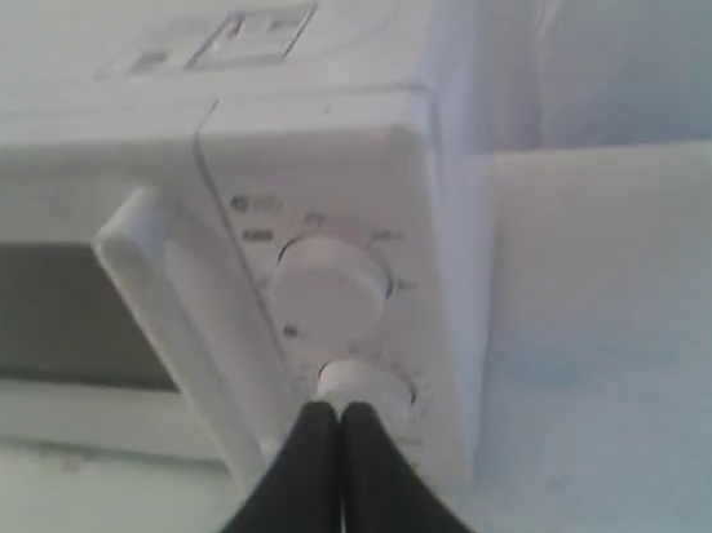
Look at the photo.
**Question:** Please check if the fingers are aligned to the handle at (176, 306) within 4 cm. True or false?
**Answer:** False

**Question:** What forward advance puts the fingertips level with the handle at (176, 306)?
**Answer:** 13.1 cm

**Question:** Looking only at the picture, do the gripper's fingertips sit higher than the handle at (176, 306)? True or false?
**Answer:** False

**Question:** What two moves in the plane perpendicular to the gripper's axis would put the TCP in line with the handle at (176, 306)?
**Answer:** Left: 5.9 cm, down: 2.2 cm

